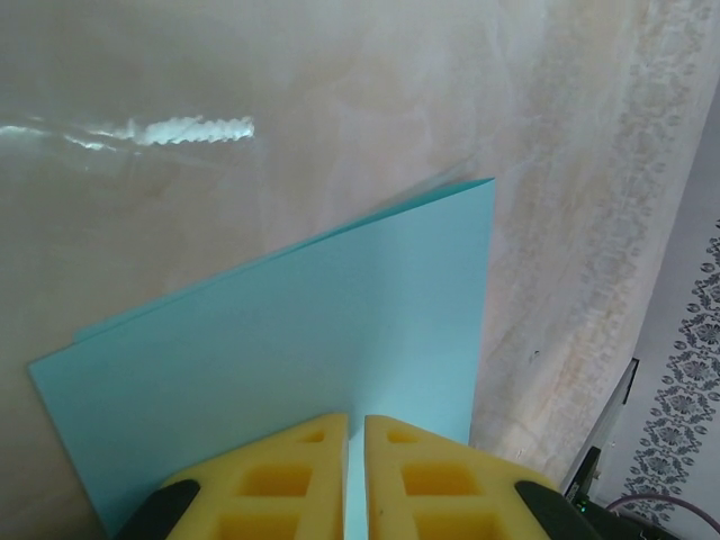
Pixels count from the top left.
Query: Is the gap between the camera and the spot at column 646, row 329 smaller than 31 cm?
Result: No
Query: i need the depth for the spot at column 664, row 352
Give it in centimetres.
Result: 64.4 cm
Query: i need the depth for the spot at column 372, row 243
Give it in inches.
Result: 3.4 in
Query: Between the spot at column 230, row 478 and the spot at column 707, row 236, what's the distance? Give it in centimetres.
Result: 69.8 cm
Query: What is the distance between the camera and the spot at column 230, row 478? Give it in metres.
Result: 0.065 m
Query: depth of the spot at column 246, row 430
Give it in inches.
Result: 3.0 in
